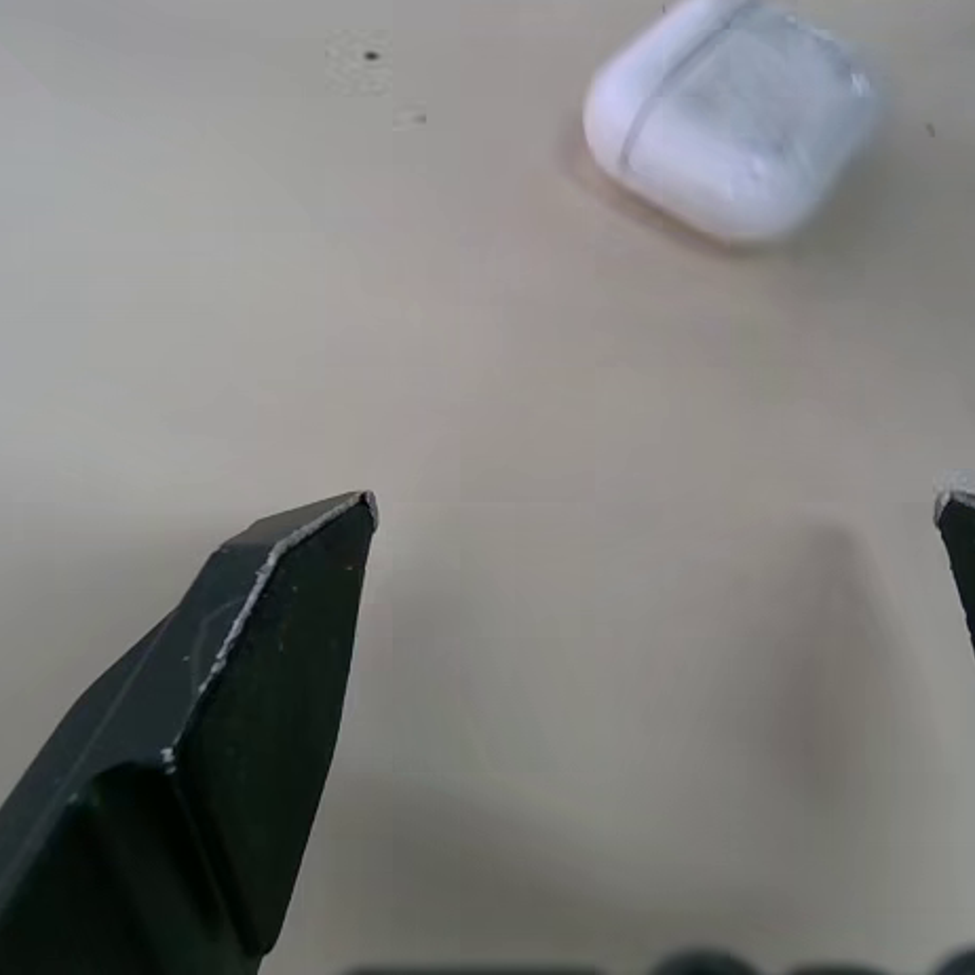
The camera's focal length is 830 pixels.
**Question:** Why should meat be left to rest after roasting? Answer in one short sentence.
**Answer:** Resting helps the meat keep its juices when it is cut.

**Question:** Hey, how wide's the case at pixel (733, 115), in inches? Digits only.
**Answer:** 1.8

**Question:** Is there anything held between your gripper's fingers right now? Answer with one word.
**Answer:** No

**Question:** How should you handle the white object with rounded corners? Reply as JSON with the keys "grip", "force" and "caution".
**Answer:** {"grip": "pinch it across two opposite sides", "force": "gentle", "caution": "its smooth, rounded surface may slip, and it may pop open along the seam"}

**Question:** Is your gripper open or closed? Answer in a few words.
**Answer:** It is open.

